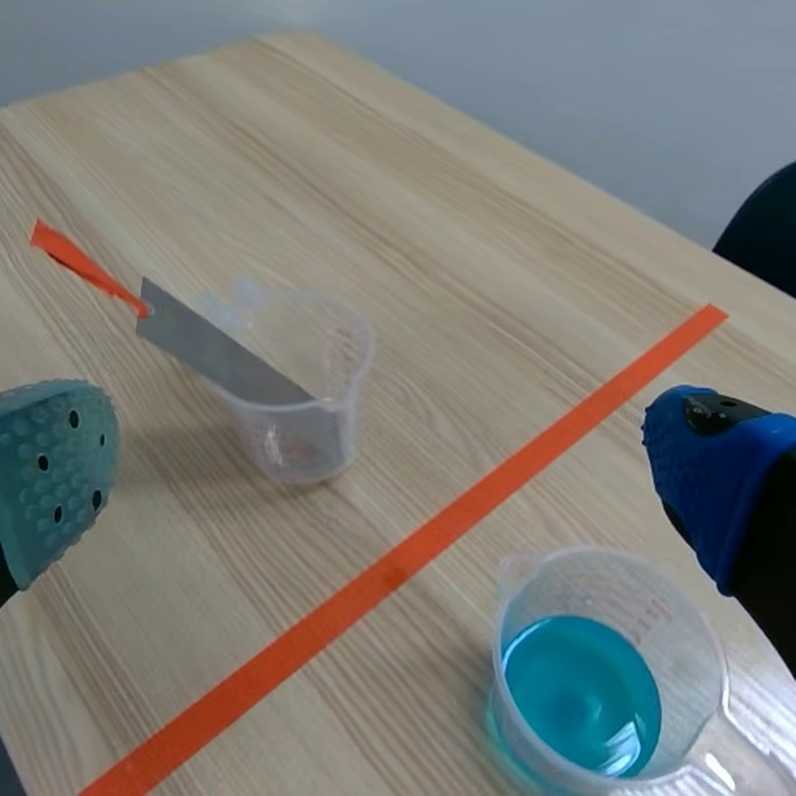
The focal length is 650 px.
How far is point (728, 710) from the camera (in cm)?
32.7
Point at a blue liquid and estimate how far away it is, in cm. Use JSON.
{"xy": [582, 687], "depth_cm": 31.7}
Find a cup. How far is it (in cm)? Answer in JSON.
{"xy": [302, 332], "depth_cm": 40.1}
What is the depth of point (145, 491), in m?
0.39
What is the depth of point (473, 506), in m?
0.40
